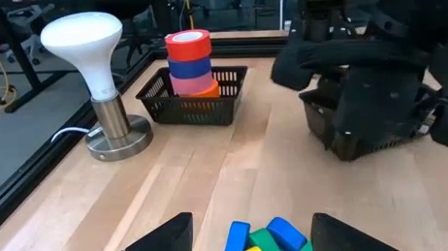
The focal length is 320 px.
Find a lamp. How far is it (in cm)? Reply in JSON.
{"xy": [80, 37], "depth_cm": 35.4}
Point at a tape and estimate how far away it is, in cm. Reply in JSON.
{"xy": [187, 43], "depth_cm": 42.0}
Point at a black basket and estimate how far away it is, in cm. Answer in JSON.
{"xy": [173, 109], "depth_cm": 47.7}
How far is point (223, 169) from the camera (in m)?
0.41
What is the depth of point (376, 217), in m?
0.32
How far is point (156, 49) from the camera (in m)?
0.74
